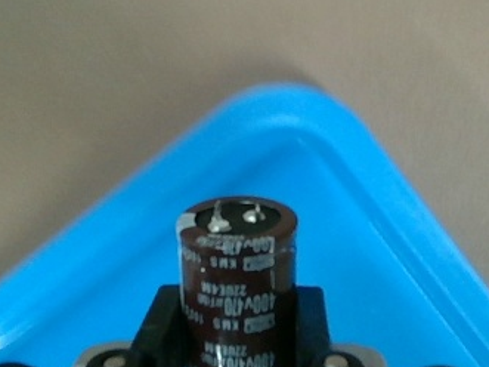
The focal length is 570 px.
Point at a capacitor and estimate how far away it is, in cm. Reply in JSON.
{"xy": [238, 238], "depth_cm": 13.2}
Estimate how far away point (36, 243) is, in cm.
25.8
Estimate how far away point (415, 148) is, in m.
0.230
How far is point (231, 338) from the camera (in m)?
0.136
